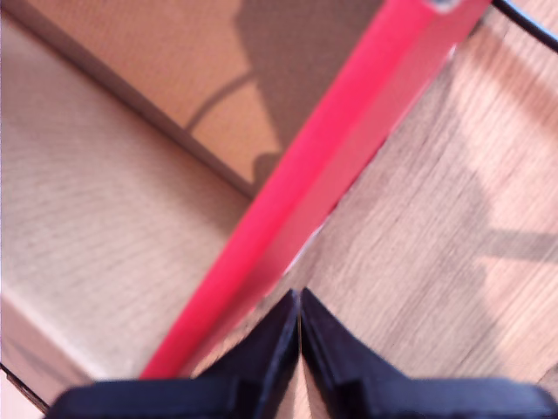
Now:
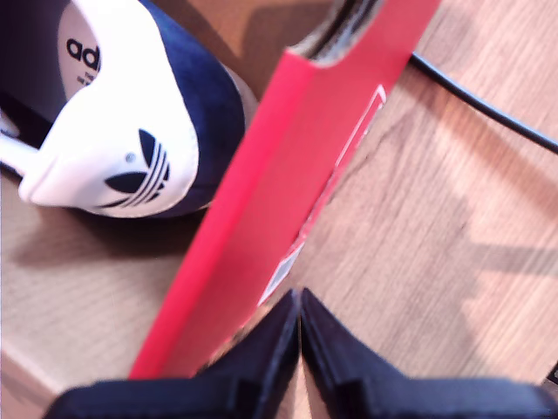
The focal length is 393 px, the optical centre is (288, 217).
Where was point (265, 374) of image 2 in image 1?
on the gripper
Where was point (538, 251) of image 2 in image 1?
out of view
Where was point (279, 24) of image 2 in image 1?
out of view
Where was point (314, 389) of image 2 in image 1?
on the gripper
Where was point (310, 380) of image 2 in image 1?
on the gripper
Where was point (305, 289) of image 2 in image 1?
on the gripper
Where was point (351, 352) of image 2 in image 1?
on the gripper
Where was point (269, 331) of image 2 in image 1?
on the gripper
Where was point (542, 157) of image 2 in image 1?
out of view
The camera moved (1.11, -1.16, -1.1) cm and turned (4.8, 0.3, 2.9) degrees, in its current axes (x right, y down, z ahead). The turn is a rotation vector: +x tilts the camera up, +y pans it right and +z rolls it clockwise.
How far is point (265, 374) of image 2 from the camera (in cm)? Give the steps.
Match in image 1: it moves with the camera, so can't triangulate
Depth ≈ 8.0 cm
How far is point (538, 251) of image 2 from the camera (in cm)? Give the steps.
Match in image 1: out of view, so can't triangulate
Depth ≈ 15.7 cm
